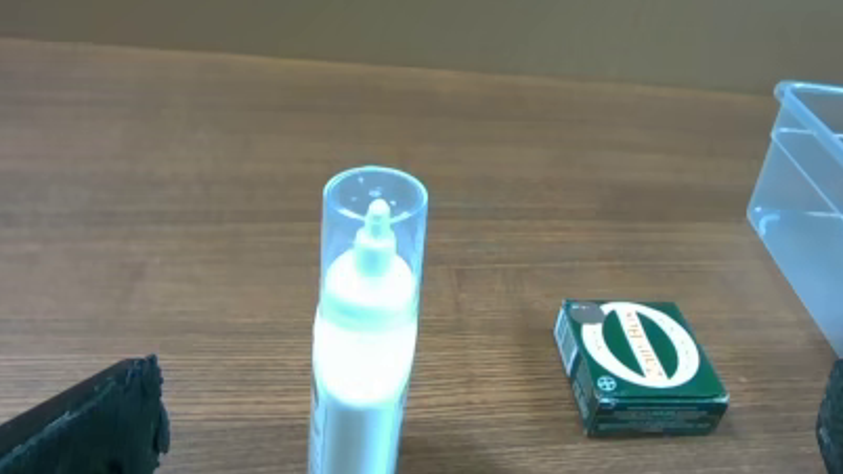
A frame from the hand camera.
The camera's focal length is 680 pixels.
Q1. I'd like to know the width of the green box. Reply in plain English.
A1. The green box measures 68 mm across.

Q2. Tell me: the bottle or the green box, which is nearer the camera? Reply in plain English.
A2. In the depth comparison of the bottle and the green box, the closer one is the bottle.

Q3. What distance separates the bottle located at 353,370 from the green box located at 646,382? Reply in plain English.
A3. The actual distance between the bottle located at 353,370 and the green box located at 646,382 is close to 167 mm.

